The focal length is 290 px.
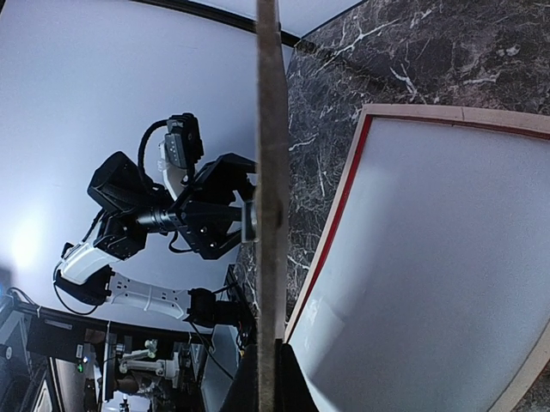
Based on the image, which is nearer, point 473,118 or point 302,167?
point 473,118

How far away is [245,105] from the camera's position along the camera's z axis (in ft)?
2.649

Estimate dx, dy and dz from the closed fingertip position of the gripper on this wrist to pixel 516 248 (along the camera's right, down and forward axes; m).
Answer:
(0.200, -0.018, 0.083)

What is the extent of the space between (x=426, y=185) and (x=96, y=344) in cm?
119.9

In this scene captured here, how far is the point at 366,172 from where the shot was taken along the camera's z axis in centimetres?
37.5

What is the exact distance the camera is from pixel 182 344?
1.383 meters

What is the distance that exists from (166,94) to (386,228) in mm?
671

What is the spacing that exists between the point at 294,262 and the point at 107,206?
1.105ft

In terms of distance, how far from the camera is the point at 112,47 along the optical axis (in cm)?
65.5

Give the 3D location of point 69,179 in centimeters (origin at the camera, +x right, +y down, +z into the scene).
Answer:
(-55.7, -7.6, 69.8)

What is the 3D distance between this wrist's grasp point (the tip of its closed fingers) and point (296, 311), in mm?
378

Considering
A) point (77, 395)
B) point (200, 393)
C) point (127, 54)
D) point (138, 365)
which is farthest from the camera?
point (77, 395)

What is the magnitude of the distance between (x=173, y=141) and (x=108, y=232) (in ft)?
0.618

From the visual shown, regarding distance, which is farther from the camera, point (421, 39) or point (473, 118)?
point (421, 39)

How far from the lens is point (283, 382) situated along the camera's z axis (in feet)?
0.226

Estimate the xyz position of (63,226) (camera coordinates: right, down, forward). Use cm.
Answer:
(-59.5, 5.7, 71.7)

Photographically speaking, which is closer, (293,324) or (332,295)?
(332,295)

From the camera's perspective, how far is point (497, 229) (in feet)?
0.648

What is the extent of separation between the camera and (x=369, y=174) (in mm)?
369

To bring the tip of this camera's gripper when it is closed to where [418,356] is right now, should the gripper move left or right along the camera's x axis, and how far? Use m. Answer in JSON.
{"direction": "right", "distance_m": 0.150}

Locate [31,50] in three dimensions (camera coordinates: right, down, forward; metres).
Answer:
(-0.675, -0.448, 0.570)

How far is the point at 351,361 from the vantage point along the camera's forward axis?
1.069 feet

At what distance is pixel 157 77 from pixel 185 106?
0.375 ft

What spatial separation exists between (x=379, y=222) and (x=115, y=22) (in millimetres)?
831

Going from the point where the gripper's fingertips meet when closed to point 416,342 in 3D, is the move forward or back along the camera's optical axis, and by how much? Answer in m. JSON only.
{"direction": "forward", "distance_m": 0.155}

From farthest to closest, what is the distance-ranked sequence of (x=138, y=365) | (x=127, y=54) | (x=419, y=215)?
(x=138, y=365) → (x=127, y=54) → (x=419, y=215)

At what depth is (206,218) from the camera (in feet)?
0.923
